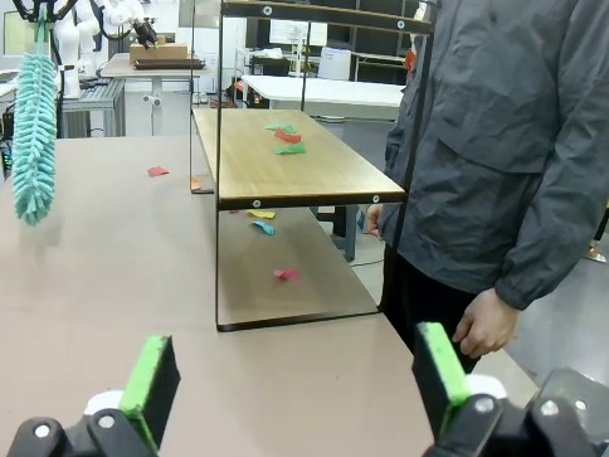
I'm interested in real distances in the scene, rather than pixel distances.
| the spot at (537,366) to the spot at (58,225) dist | 1807 mm |
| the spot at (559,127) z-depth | 500 mm |
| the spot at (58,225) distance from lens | 665 mm |
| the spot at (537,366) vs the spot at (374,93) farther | the spot at (374,93) |
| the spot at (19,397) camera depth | 357 mm |
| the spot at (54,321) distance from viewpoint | 464 mm |
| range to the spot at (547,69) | 474 mm |
